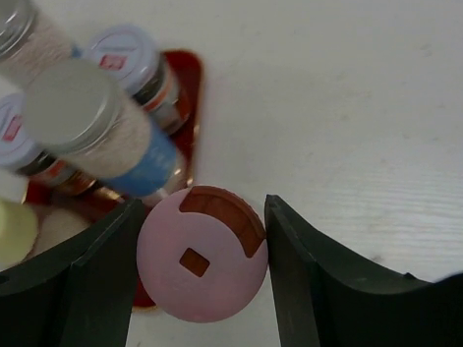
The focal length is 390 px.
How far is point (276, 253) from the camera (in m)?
0.115
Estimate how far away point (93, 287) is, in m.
0.088
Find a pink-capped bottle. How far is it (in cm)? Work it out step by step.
Position in the image: (201, 256)
Edges: (202, 186), (202, 321)
Apparent span = 321 − 186 = 135 px
Physical span ≈ 4.6 cm
Depth = focal length × physical span ÷ apparent span = 390 × 4.6 ÷ 135 = 13.3 cm
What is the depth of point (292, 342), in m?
0.094
